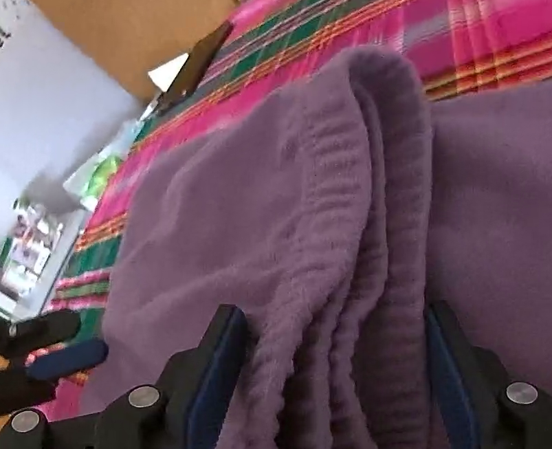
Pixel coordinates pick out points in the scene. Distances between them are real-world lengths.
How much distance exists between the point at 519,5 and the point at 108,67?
70.52 inches

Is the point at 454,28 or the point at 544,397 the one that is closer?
the point at 544,397

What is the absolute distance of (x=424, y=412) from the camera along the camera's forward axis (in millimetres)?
99

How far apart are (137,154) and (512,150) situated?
46.8 centimetres

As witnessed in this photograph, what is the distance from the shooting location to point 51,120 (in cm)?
153.6

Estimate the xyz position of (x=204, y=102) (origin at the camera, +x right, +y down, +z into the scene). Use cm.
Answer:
(-7.8, -12.8, 43.6)

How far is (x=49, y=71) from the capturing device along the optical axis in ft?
4.986

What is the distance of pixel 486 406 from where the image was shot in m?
0.071

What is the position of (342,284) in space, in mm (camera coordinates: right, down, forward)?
(17, 16, 109)

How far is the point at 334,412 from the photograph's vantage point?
0.099m

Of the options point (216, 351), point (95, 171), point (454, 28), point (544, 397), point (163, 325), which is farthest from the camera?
point (95, 171)

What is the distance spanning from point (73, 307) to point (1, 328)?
0.689ft

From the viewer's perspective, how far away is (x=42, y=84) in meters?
1.501

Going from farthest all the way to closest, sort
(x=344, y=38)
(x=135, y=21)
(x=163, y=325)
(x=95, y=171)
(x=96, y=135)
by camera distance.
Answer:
(x=96, y=135), (x=135, y=21), (x=95, y=171), (x=344, y=38), (x=163, y=325)

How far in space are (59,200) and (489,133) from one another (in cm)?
172.2

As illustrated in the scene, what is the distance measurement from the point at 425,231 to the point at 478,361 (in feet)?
0.141

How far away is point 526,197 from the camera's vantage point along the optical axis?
0.107 metres

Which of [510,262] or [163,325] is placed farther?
[163,325]

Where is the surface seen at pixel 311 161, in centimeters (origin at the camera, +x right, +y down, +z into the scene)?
(1.1, -1.9, 12.5)

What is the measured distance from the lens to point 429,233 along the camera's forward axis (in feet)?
0.410

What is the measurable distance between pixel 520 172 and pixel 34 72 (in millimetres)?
1847

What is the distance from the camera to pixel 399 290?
11.1cm

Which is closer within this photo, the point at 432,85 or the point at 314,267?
the point at 314,267
